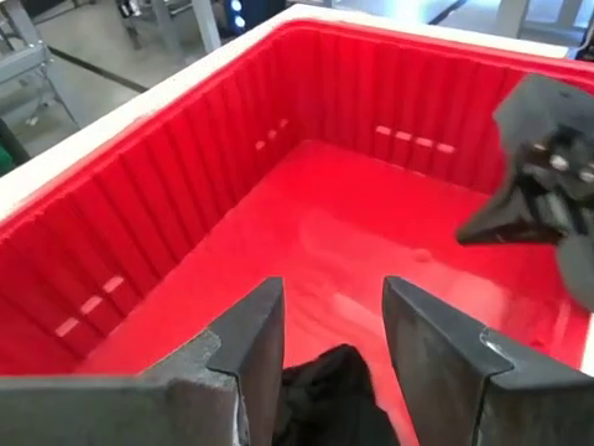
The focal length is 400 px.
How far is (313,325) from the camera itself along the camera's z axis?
1.404ft

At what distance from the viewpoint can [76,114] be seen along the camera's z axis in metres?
2.664

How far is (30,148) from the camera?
253.3cm

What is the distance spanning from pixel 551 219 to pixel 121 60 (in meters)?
3.613

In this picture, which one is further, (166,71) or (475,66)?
(166,71)

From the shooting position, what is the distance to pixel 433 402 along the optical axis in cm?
7.6

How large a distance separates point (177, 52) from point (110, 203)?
3113 millimetres

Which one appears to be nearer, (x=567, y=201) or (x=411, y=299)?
(x=411, y=299)

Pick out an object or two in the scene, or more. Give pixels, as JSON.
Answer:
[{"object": "black garment", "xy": [322, 390]}]

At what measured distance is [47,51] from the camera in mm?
2322

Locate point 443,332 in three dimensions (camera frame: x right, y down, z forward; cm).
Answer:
(2.6, 2.0, 7.2)

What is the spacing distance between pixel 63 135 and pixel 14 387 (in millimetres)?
3028

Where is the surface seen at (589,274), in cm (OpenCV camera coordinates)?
(17.1, 3.0, 23.2)

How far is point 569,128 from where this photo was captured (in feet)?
0.747

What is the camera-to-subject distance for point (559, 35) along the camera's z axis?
2.394 meters

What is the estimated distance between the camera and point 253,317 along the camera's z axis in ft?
0.259

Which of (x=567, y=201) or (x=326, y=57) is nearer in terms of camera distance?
(x=567, y=201)

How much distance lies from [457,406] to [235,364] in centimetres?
3.8
